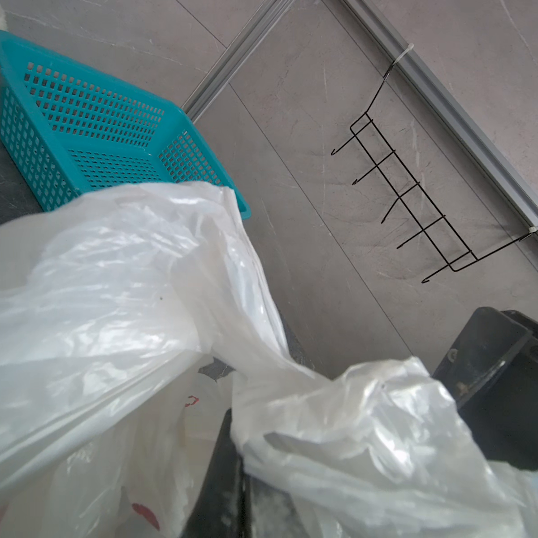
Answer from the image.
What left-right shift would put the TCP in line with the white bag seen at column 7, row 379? Left by 4.5 cm.
